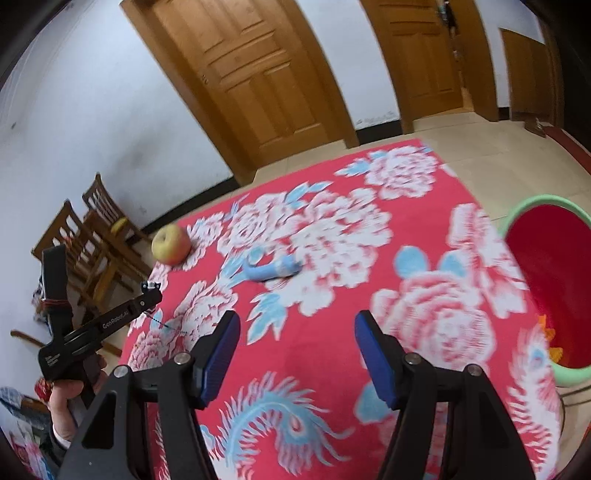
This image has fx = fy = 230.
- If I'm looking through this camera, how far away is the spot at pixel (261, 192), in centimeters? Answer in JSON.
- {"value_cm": 39.5}
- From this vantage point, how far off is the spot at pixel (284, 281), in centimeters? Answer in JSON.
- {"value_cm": 24.2}
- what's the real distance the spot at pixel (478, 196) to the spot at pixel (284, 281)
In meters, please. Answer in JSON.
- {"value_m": 1.095}
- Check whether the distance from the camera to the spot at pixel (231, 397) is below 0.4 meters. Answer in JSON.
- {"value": true}
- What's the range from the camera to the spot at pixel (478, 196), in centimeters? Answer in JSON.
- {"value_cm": 80.1}
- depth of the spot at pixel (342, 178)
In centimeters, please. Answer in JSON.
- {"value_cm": 31.9}
